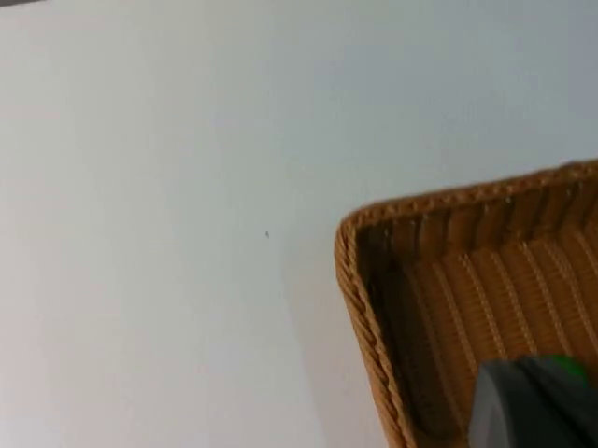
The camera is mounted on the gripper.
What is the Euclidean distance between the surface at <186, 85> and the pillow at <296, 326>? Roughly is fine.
not in this picture
Distance of the surface at <183, 301> from the lens? Roughly is fine.
approx. 43 cm
How far does the surface at <533, 302> sit from the surface at <101, 356>? Roughly is fine.
approx. 32 cm
Tell me the distance from the viewpoint to the basket at <360, 281>. Roughly is fine.
approx. 39 cm
